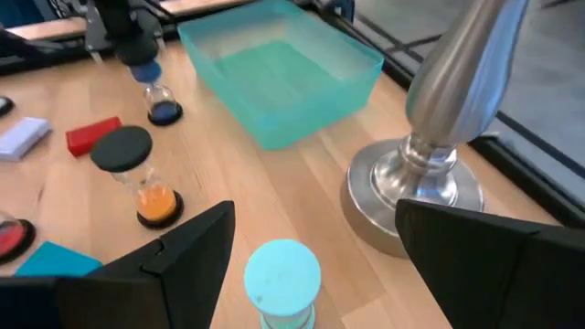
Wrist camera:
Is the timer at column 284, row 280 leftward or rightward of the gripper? left
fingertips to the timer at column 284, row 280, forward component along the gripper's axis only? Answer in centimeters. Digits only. 3.6
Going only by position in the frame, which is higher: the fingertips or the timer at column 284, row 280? the fingertips
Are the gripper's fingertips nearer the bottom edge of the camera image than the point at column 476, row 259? no
